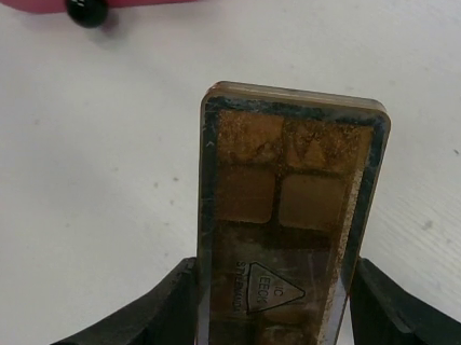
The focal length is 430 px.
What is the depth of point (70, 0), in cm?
30.1
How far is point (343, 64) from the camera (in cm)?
28.2
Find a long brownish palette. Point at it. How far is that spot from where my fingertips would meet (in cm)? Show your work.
Where the fingertips would meet: pixel (273, 271), depth ≈ 14.9 cm
Long brownish palette: pixel (290, 191), depth ≈ 12.3 cm
Ahead = object depth − fingertip depth = 12.3 − 14.9 = -2.6 cm
Right of the fingertips ≈ 0.5 cm
Down from the fingertips ≈ -2.7 cm
Straight-line distance = √(ahead² + right² + down²) = √((-2.6)² + 0.5² + (-2.7)²) = 3.8 cm
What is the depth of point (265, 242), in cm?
13.1
